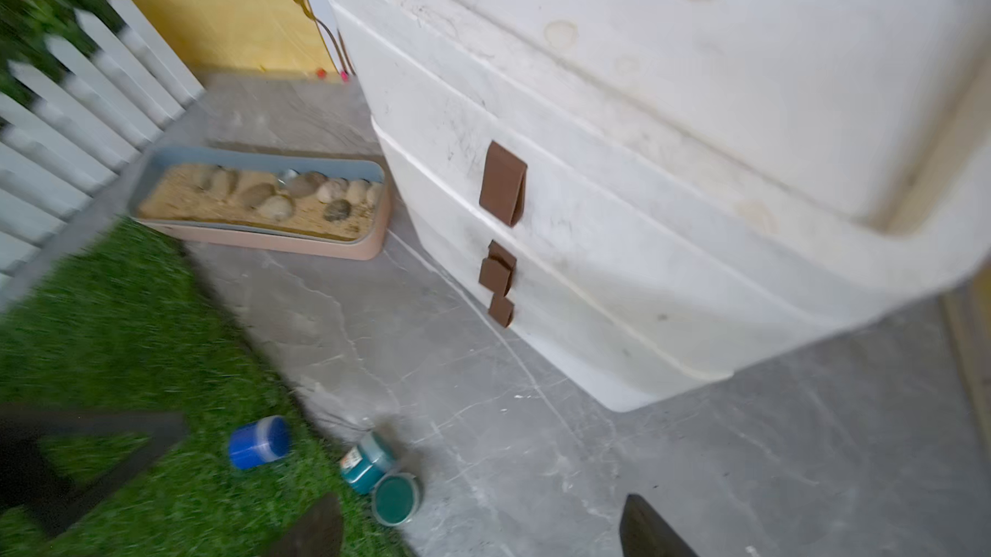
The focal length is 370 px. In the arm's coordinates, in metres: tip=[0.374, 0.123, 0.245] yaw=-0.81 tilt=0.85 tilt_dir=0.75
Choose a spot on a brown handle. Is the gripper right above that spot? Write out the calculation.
Brown handle: at (502, 200)
Where the gripper would land: (472, 478)
Offset right in the image ≈ 0.013 m
Offset up in the image ≈ 0.123 m
Image right, in the arm's axes = (cos(yaw), sin(yaw)) = (cos(-0.81), sin(-0.81)) = (0.689, -0.724)
Image up, in the arm's axes = (-sin(yaw), cos(yaw)) = (0.724, 0.689)
Move = offset right × image right + offset up × image up = 0.013 × (0.689, -0.724) + 0.123 × (0.724, 0.689) = (0.098, 0.075) m
Goal = tip + move = (0.374, 0.123) + (0.098, 0.075) = (0.472, 0.198) m
Length of the move = √(0.098² + 0.075²) = 0.123 m
Lined up (within 0.02 m)? 0.123 ≥ 0.02, so no
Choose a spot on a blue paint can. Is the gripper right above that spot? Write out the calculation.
Blue paint can: at (260, 443)
Where the gripper would land: (472, 478)
Offset right in the image ≈ -0.172 m
Offset up in the image ≈ 0.023 m
Image right, in the arm's axes = (cos(yaw), sin(yaw)) = (cos(-0.81), sin(-0.81)) = (0.689, -0.724)
Image up, in the arm's axes = (-sin(yaw), cos(yaw)) = (0.724, 0.689)
Move = offset right × image right + offset up × image up = -0.172 × (0.689, -0.724) + 0.023 × (0.724, 0.689) = (-0.102, 0.140) m
Goal = tip + move = (0.374, 0.123) + (-0.102, 0.140) = (0.272, 0.263) m
Length of the move = √((-0.102)² + 0.140²) = 0.173 m
Lined up (within 0.02 m)? 0.173 ≥ 0.02, so no
